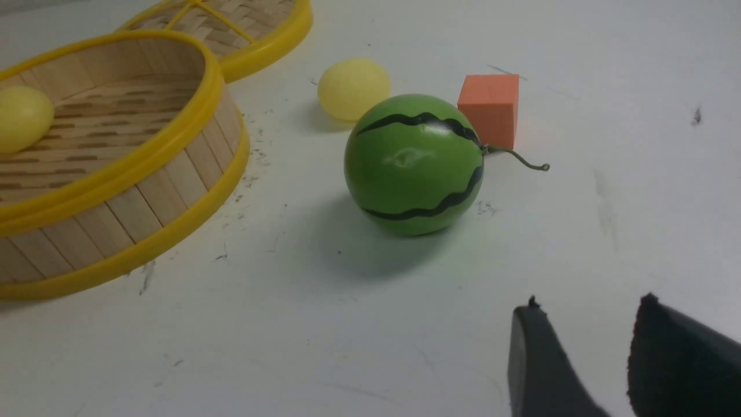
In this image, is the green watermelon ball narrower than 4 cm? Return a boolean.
False
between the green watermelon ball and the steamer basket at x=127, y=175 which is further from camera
The steamer basket.
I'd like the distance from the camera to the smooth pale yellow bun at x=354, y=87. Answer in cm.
Around 37.9 cm.
